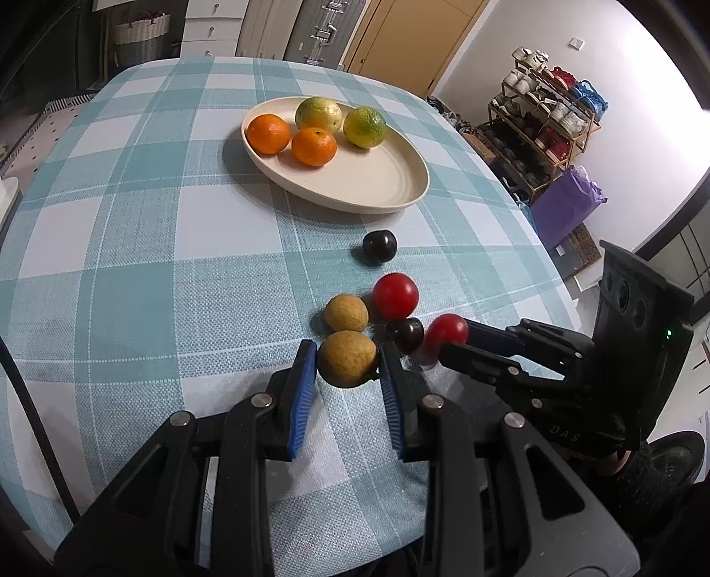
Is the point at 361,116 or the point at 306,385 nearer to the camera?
the point at 306,385

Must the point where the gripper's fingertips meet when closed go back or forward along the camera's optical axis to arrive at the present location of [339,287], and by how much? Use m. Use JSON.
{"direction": "forward", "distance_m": 0.058}

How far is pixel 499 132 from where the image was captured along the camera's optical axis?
1460mm

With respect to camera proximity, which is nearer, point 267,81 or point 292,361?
point 292,361

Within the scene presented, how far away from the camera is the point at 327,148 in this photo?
223 millimetres

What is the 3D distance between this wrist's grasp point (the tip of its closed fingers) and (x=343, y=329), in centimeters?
2.5

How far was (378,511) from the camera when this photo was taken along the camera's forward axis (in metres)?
0.115

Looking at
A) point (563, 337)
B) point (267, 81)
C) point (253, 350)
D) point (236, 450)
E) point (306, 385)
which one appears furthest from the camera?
point (267, 81)

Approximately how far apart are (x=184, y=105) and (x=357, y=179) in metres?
0.240

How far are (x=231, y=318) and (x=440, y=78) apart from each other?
2770 mm

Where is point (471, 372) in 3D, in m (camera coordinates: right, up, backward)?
(0.076, -0.058, -0.149)

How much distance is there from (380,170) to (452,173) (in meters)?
0.149

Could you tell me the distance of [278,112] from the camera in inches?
10.20

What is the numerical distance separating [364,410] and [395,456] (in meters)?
0.036

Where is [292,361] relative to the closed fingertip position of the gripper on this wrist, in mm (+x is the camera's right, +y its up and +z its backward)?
(-32, -13, -19)

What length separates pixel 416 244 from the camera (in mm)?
243

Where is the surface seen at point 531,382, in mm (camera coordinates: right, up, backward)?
(104, -60, -121)

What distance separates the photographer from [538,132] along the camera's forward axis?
3.891 ft

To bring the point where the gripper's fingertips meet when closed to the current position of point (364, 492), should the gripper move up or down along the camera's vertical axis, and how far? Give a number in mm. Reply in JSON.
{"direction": "down", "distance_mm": 88}

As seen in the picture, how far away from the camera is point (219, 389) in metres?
0.126

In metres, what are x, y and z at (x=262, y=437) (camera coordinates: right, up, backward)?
(-0.025, -0.047, -0.067)

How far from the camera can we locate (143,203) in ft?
0.529

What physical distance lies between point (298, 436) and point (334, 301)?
0.303 feet

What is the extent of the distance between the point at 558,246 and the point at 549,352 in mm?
1602

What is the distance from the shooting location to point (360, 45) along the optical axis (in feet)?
5.206

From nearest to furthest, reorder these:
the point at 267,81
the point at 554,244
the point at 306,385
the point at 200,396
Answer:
the point at 306,385 < the point at 200,396 < the point at 267,81 < the point at 554,244

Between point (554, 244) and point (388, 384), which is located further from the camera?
point (554, 244)
